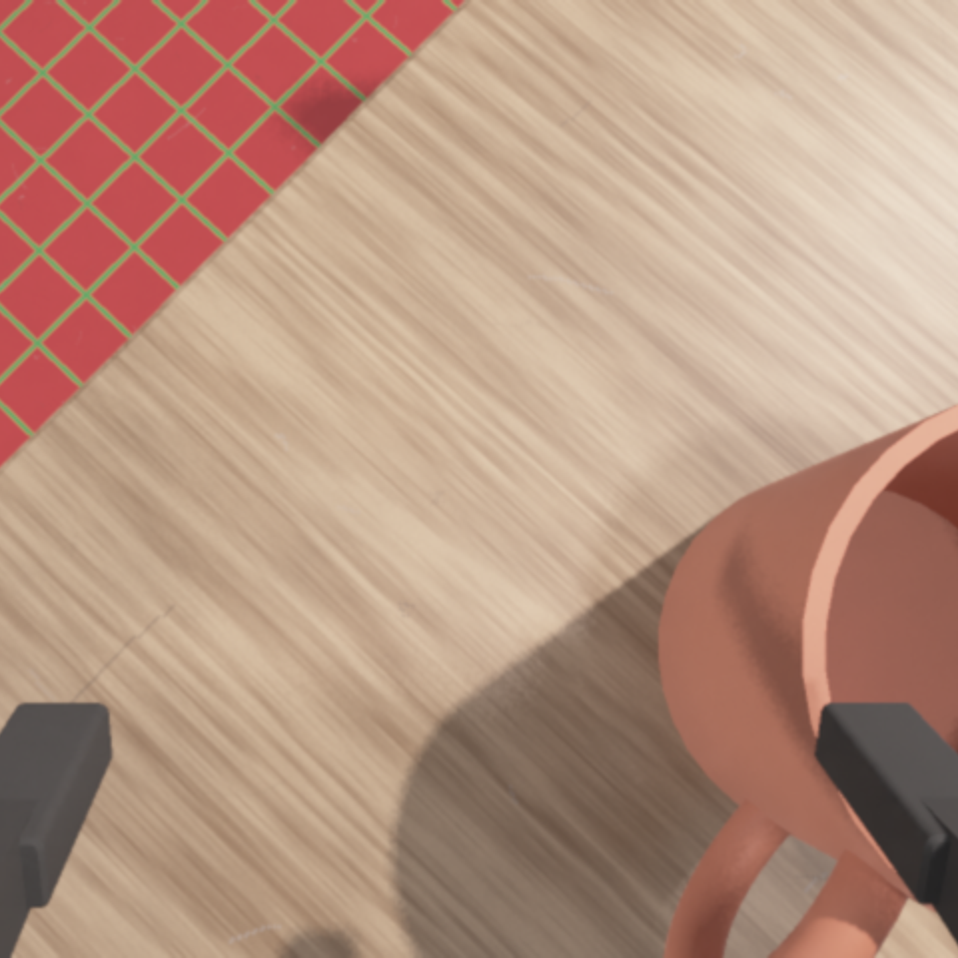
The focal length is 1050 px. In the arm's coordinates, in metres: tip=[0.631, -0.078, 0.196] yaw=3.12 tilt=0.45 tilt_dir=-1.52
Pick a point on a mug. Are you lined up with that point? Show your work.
Mug: at (889, 639)
Going straight down, the gripper lands at: (442, 686)
Offset right in the picture ≈ 0.094 m
Offset up in the picture ≈ 0.010 m
Picture right, in the arm's axes = (cos(yaw), sin(yaw)) = (cos(3.12), sin(3.12)) = (-1.000, 0.022)
Picture up, in the arm's axes = (-sin(yaw), cos(yaw)) = (-0.022, -1.000)
Move = offset right × picture right + offset up × picture up = 0.094 × (-1.000, 0.022) + 0.010 × (-0.022, -1.000) = (-0.094, -0.008) m
New position = tip + move = (0.631, -0.078) + (-0.094, -0.008) = (0.537, -0.086) m
Distance to move = √((-0.094)² + (-0.008)²) = 0.094 m
Lined up (within 0.02 m)? 0.094 ≥ 0.02, so no
